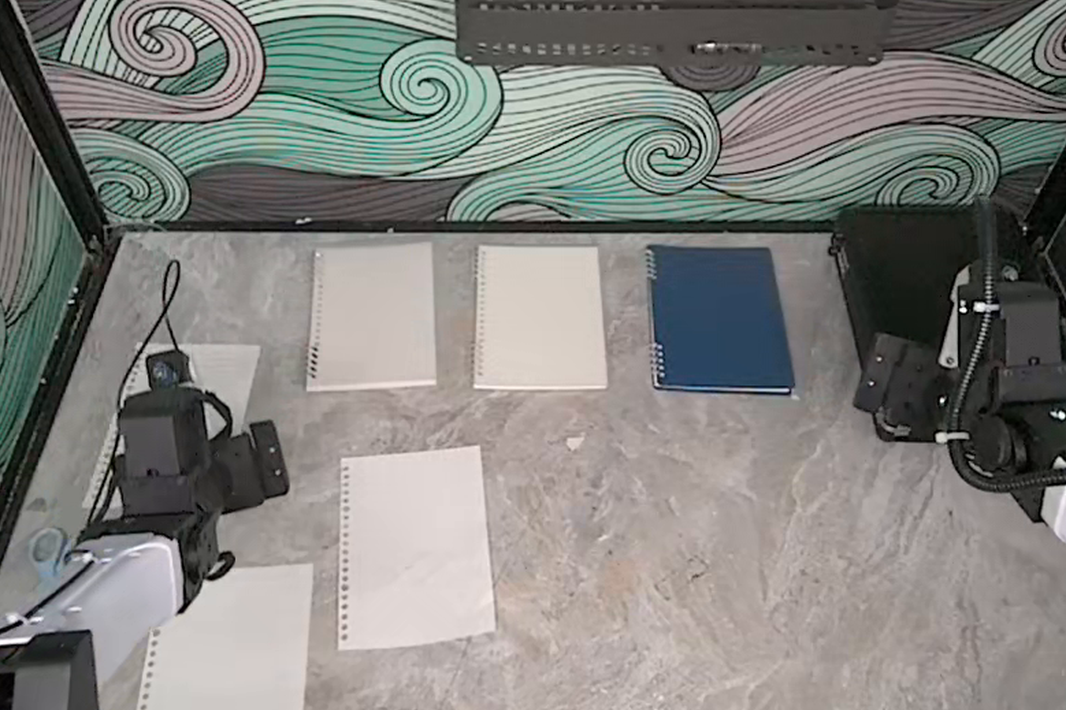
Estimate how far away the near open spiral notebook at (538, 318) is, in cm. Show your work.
Edges: (474, 318), (602, 318)
Physical size ≈ 14.7 cm
Apparent size = 602 − 474 = 128 px
Focal length ≈ 990 px
Depth = focal length × physical size / apparent size = 990 × 14.7 / 128 = 113.7 cm
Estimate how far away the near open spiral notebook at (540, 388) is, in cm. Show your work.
Edges: (474, 390), (605, 387)
Physical size ≈ 14.3 cm
Apparent size = √((605 − 474)² + (390 − 387)²) = 131 px
Depth = focal length × physical size / apparent size = 990 × 14.3 / 131 = 108.1 cm
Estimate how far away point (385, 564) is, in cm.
94.3
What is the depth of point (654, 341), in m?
1.120
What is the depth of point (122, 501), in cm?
71.6
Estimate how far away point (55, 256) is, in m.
1.190
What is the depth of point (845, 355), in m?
1.113
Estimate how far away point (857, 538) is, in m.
0.967
